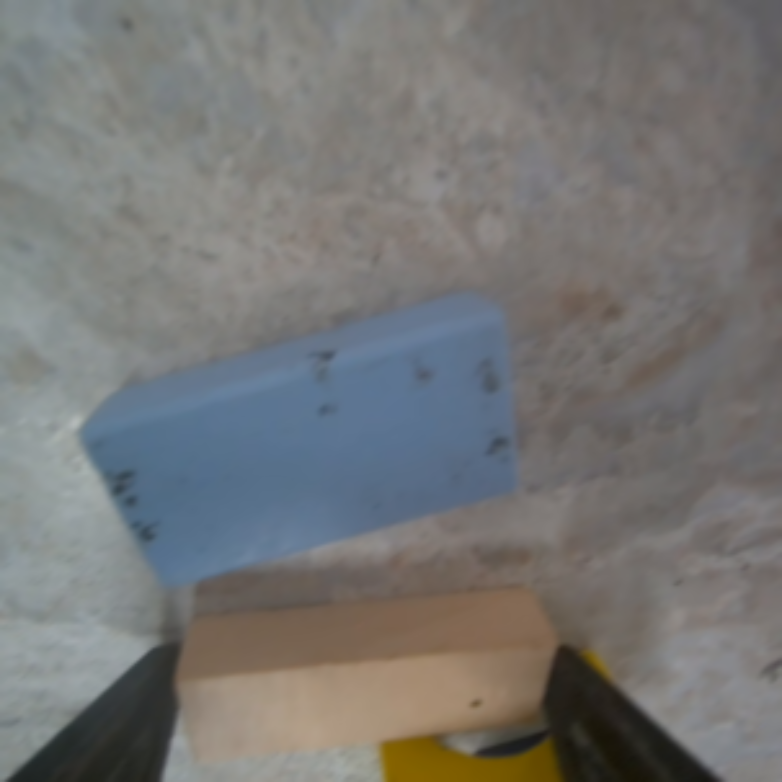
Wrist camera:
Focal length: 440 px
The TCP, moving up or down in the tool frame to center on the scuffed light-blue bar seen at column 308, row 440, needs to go 5.6 cm up.
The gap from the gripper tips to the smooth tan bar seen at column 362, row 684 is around 0.6 cm.
